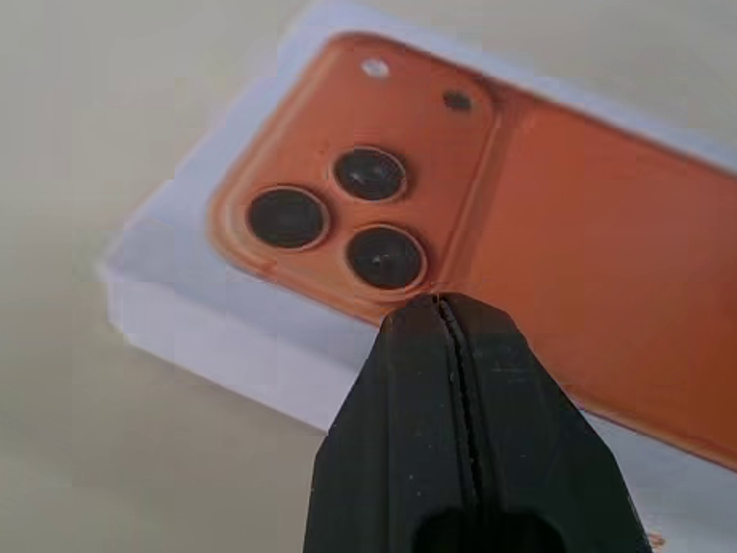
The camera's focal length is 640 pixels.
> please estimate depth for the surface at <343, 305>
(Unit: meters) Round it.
Approx. 0.10 m.
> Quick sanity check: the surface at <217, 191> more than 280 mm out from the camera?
No.
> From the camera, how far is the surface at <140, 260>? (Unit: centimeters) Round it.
Approx. 11 cm.
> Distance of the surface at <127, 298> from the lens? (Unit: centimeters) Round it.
Approx. 11 cm.
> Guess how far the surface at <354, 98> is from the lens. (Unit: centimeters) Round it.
Approx. 13 cm.
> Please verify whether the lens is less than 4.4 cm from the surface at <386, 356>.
No.
